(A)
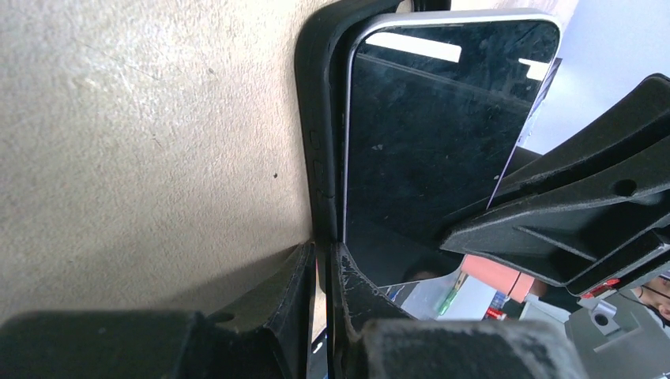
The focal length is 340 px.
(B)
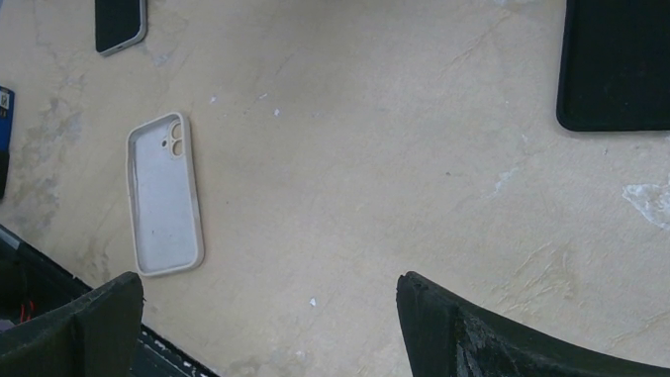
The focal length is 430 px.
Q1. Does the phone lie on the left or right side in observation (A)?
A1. Right.

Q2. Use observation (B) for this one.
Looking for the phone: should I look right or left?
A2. Left.

